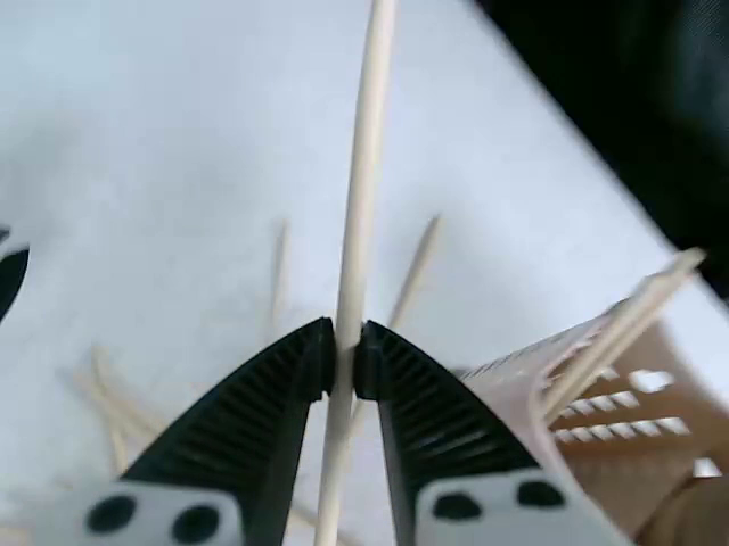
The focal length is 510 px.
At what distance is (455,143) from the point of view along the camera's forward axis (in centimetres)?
40.0

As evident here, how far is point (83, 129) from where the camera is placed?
1.076 feet

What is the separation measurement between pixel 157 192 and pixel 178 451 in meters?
0.272

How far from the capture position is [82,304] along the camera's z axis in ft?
0.968

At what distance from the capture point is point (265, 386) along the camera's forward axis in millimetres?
109

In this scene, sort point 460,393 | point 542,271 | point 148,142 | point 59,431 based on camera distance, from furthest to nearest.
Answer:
1. point 542,271
2. point 148,142
3. point 59,431
4. point 460,393

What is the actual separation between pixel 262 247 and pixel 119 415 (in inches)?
5.00

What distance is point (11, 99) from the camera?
0.322m

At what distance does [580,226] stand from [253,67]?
0.907ft

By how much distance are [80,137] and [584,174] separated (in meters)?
0.373

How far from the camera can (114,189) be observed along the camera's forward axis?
32.1 centimetres

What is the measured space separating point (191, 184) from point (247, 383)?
25.7cm

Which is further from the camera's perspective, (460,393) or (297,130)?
(297,130)

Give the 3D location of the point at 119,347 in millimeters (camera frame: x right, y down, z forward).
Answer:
(-145, 42, 292)

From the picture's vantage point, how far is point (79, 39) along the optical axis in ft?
1.134

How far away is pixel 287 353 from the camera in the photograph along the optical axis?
0.122m

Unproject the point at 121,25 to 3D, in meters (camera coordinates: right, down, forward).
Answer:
(-0.176, -0.172, 0.357)

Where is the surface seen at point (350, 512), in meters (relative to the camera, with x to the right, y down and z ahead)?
(-0.014, 0.138, 0.296)

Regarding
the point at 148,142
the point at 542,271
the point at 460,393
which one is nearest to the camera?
the point at 460,393

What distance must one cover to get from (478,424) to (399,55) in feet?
1.235

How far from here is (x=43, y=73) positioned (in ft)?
1.090

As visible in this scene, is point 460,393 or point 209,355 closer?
point 460,393

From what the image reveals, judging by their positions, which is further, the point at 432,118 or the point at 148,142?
the point at 432,118
